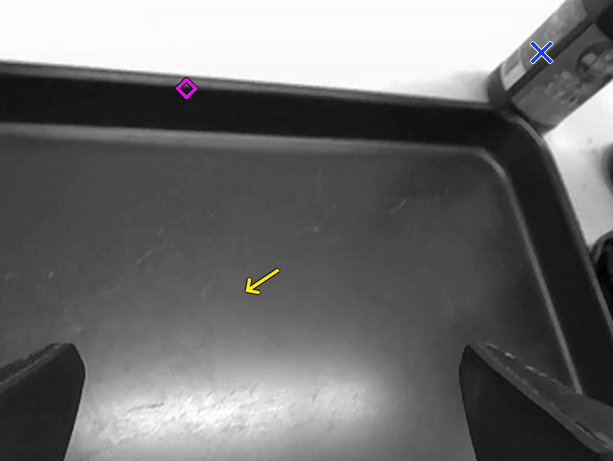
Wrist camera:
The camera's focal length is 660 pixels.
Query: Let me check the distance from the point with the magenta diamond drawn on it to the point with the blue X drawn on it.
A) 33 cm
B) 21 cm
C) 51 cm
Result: B) 21 cm
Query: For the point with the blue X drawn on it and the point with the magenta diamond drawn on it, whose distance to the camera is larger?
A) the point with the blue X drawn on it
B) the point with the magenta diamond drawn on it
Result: A) the point with the blue X drawn on it
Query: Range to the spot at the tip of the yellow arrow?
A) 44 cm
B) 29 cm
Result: B) 29 cm
